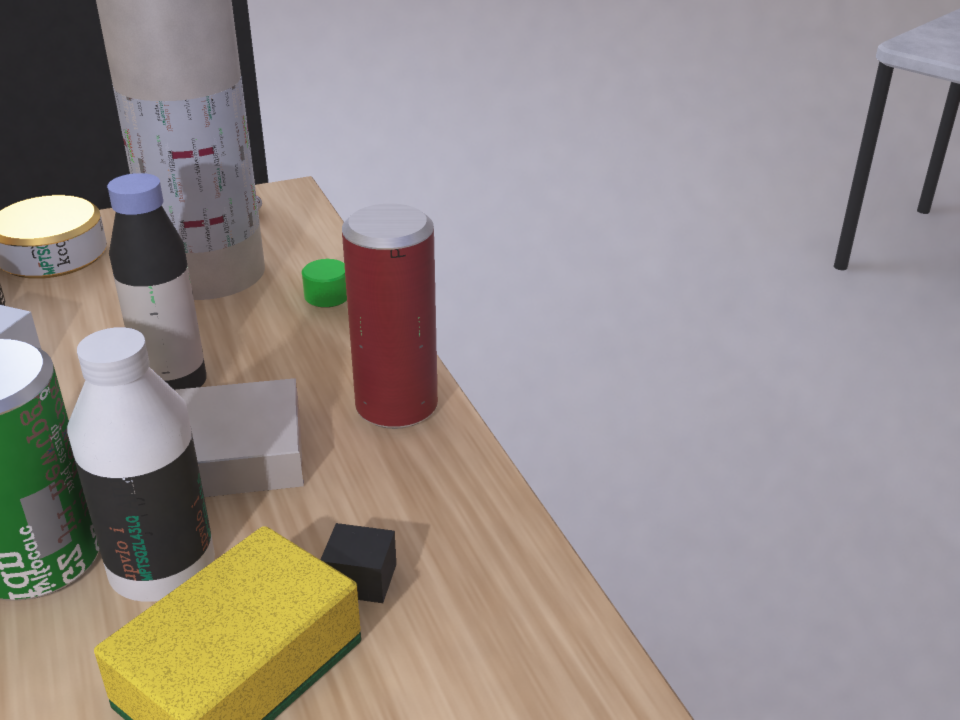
Operator: How far into the scene is the sponge at (234,637), counting from the camera?
Robot: approximately 18.0 inches
Operator: I wonder if the cylinder at (324,283) is further away from the camera than the bottle at (138,469).
Robot: yes
Operator: What margin of depth does the can at (392,313) have over the spot at (277,657)?
Robot: approximately 5.7 inches
Operator: Does the spot at (114,171) appear deeper in the image than the spot at (409,360)?
Robot: yes
Operator: Guess how far the spot at (197,399) is from the lens.
Robot: approximately 24.8 inches
Operator: nearer the camera? the spot at (191,251) or the spot at (924,120)
Robot: the spot at (191,251)
